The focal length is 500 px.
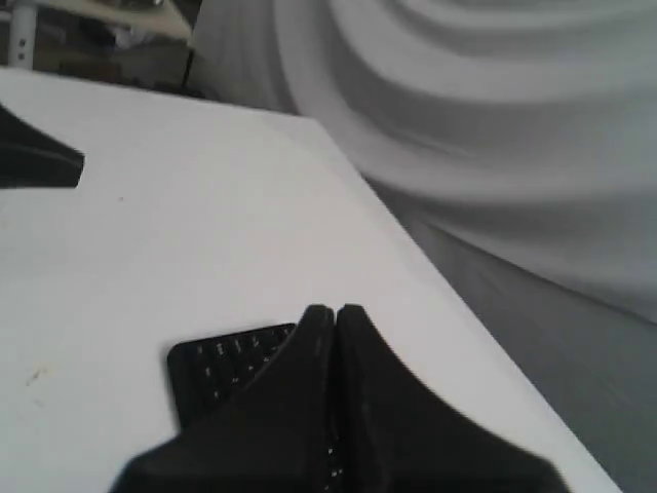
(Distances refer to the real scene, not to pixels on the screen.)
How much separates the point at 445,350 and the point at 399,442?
2.119 ft

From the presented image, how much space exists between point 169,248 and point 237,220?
0.125 m

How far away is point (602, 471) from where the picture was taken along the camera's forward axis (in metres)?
0.605

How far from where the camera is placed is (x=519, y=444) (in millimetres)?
590

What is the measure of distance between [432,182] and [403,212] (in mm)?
117

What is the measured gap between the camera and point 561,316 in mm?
1086

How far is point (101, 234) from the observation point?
598 mm

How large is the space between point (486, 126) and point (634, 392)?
0.591m

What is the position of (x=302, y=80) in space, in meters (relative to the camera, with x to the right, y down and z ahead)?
(-0.068, -0.379, 1.326)

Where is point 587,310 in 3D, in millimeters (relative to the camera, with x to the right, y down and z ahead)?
(529, 174, 1041)

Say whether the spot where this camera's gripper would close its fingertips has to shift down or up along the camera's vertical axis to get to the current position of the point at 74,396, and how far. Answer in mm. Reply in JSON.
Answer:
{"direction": "down", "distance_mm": 112}

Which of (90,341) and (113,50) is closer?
(90,341)

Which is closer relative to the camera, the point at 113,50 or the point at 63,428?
the point at 63,428

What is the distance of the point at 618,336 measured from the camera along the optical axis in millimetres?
995

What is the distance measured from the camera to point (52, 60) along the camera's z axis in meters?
1.448

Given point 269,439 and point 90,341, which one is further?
point 90,341

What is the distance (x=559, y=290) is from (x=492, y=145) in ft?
1.117

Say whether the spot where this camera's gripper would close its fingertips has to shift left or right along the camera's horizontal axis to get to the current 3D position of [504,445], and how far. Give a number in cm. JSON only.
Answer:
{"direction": "right", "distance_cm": 1.9}

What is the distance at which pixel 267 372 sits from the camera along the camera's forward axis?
8.5cm

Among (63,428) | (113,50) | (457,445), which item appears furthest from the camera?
(113,50)

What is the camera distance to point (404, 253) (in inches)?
32.97

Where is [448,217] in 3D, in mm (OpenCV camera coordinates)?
(282, -19, 1191)

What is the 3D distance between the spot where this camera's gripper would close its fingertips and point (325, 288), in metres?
0.565

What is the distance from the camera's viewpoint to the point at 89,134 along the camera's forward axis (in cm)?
75.0

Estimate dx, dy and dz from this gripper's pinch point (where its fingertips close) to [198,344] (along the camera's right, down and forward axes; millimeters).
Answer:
(-130, 84, 382)

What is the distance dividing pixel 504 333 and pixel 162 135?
0.872m

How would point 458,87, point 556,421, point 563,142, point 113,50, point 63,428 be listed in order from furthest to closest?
point 113,50 > point 458,87 > point 563,142 > point 556,421 > point 63,428
